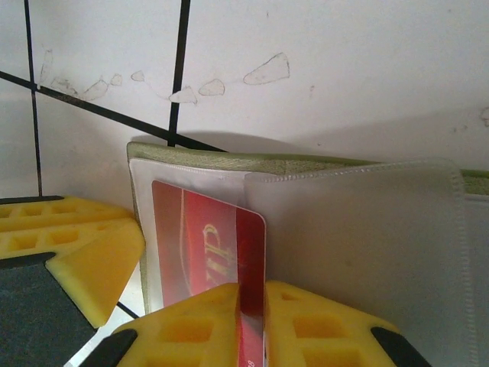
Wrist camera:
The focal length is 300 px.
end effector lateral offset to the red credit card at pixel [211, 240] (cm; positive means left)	1.3
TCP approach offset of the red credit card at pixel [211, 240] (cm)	1.5
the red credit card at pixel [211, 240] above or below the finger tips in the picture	above
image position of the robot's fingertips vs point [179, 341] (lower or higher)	higher
